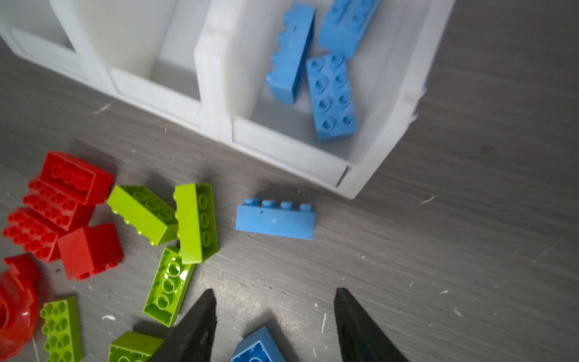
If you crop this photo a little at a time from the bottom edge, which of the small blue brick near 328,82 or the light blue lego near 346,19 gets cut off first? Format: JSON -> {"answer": "the small blue brick"}
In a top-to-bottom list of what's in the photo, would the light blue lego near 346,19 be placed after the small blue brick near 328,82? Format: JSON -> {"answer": "no"}
